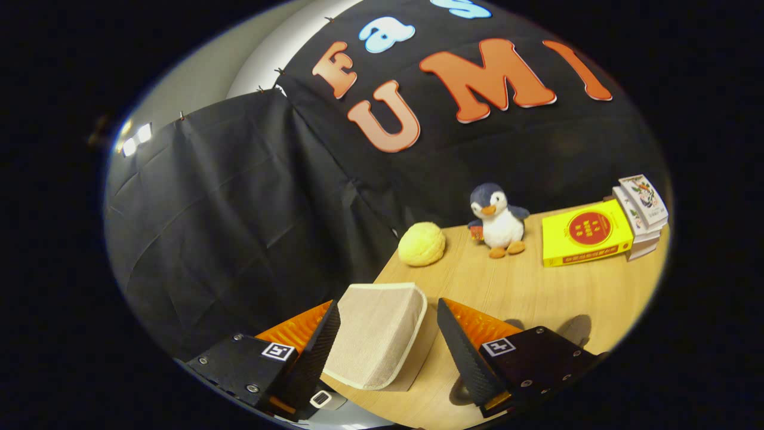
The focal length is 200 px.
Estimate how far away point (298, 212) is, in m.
0.89
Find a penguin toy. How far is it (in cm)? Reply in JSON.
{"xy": [499, 217], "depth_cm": 44.2}
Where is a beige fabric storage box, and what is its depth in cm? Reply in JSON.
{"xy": [396, 332], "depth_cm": 27.9}
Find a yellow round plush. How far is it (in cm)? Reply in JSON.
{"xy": [422, 240], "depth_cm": 61.4}
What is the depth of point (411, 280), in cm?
61.1
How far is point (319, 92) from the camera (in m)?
0.77
